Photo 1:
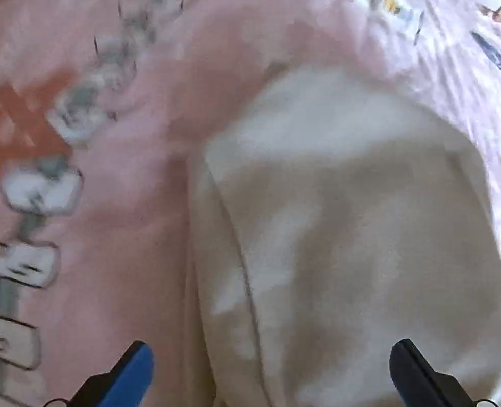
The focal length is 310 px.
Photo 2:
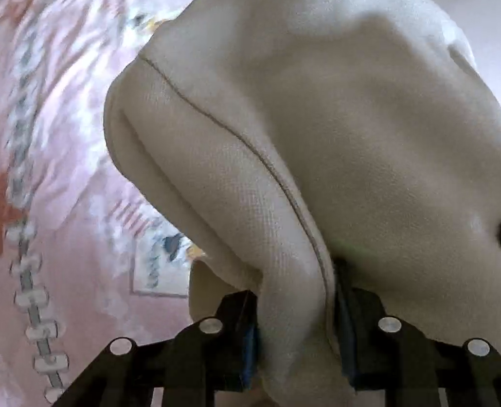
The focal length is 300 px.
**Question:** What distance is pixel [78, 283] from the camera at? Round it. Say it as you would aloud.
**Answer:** Eighteen inches

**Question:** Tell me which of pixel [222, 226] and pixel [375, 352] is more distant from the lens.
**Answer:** Pixel [222, 226]

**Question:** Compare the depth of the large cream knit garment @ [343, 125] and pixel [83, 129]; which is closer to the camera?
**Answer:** The large cream knit garment @ [343, 125]

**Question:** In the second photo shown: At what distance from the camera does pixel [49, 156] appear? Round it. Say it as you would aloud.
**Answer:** Nineteen inches

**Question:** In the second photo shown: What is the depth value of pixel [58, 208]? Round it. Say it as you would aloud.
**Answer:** Nineteen inches

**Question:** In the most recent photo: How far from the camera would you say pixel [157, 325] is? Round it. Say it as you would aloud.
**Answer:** Twenty inches

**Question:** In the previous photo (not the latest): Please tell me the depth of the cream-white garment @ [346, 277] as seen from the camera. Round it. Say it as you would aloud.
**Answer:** Seven inches

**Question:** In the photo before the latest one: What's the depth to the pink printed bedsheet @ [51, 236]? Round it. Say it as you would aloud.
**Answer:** Eight inches

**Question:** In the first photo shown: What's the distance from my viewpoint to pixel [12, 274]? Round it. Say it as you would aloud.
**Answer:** Seven inches

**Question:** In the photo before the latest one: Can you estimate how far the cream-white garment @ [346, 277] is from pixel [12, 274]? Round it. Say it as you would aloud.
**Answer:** Nine inches

